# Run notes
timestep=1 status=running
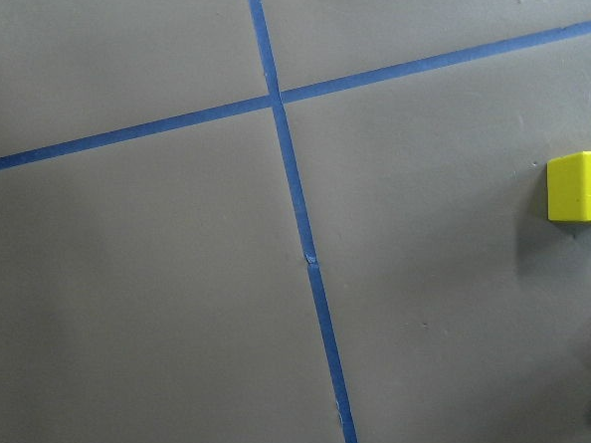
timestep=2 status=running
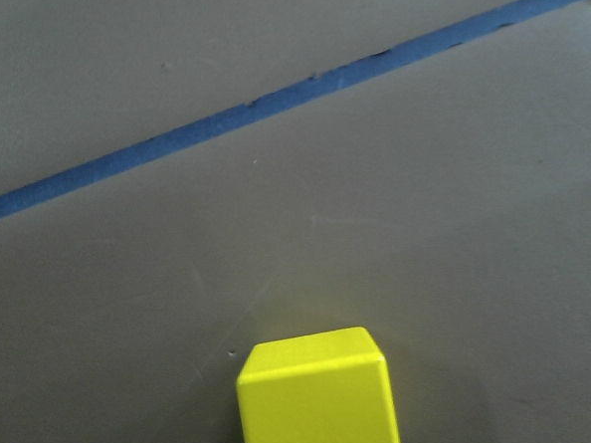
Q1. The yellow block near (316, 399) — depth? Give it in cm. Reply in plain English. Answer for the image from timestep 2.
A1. The estimated depth of the yellow block near (316, 399) from the camera is 15.0 centimetres.

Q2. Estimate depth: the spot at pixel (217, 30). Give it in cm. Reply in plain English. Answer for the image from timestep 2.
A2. The range from the camera to the spot at pixel (217, 30) is 20.5 centimetres.

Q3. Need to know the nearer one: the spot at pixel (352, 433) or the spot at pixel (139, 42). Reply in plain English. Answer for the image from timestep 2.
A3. Of the two, the spot at pixel (352, 433) and the spot at pixel (139, 42), the one nearest the camera is the spot at pixel (352, 433).

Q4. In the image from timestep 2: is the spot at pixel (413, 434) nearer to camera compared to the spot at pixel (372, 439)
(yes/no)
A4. No

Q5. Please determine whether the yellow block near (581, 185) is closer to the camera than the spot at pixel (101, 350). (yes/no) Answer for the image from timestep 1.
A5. Yes

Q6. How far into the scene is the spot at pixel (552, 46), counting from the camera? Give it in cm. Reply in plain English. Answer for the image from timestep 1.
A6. The depth of the spot at pixel (552, 46) is 36.2 centimetres.

